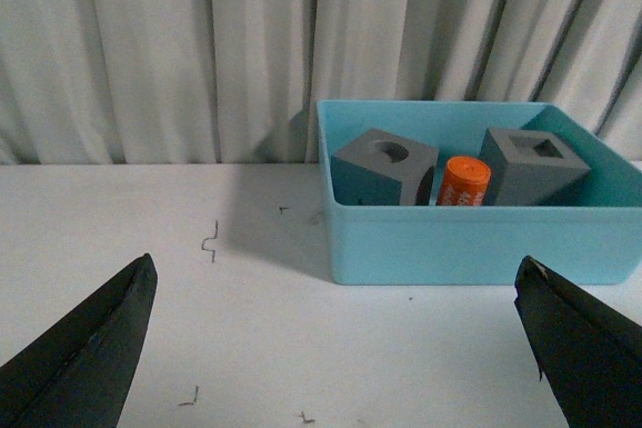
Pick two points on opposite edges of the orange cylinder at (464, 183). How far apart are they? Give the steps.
True span ~ 4.2 cm
Endpoints: (444, 178), (486, 189)
Apparent span = sqrt((486 - 444)**2 + (189 - 178)**2) = 43 px
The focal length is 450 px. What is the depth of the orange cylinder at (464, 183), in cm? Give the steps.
Distance = focal length * true span / apparent span = 450 * 4.2 / 43 = 44.0 cm
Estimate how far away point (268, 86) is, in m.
0.563
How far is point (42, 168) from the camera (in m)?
0.619
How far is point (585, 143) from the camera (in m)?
0.506
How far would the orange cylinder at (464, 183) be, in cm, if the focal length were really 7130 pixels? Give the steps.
Distance = focal length * true span / apparent span = 7130 * 4.2 / 43 = 696.4 cm
